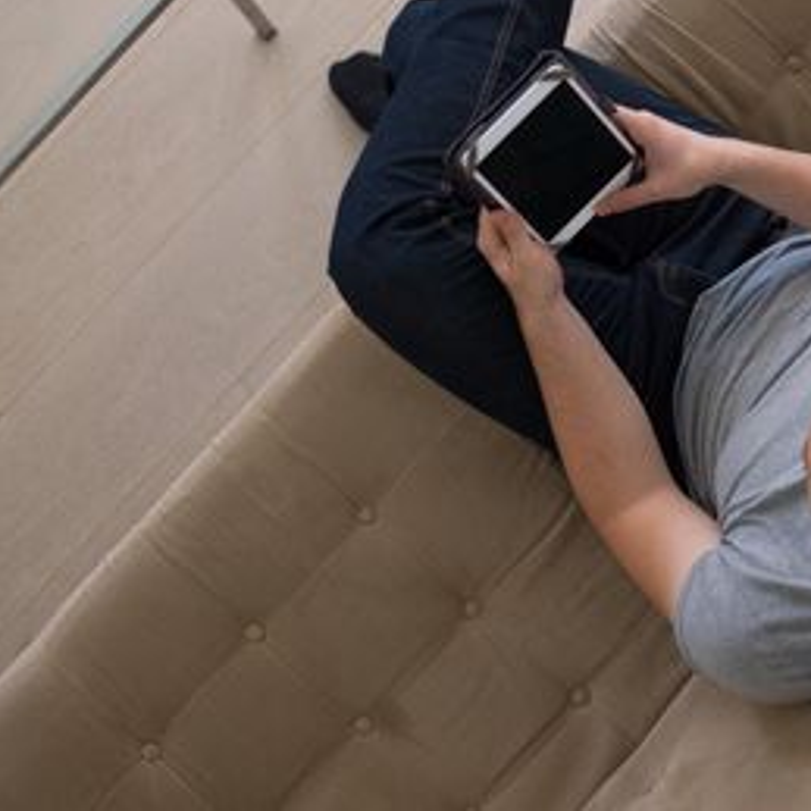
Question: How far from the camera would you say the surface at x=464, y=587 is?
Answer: approx. 9.2 ft

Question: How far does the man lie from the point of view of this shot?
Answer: approx. 9.0 ft

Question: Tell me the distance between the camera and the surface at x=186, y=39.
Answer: approx. 11.5 ft

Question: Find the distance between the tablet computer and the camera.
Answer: approx. 8.9 ft

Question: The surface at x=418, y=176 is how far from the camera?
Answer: approx. 9.1 ft

